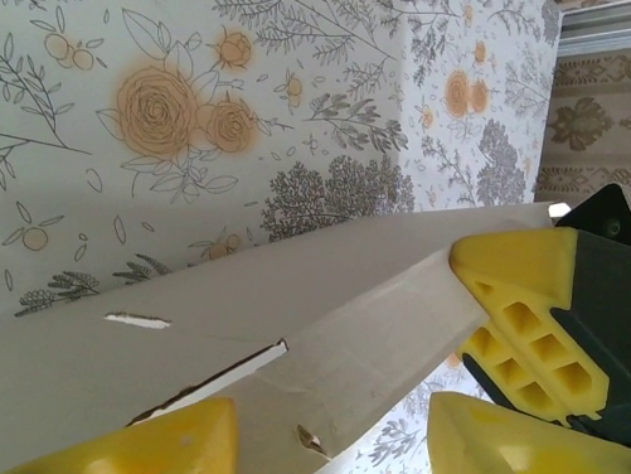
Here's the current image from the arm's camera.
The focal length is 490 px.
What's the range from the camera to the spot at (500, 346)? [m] I'd say 0.159 metres.
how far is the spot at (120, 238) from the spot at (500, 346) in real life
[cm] Around 16.7 centimetres, point to point.
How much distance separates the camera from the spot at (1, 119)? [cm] About 18.6 centimetres from the camera.
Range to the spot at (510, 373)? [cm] Estimated at 16.1 centimetres.
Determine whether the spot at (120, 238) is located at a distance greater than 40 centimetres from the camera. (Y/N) N.
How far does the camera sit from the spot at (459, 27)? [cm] I'd estimate 41.3 centimetres.
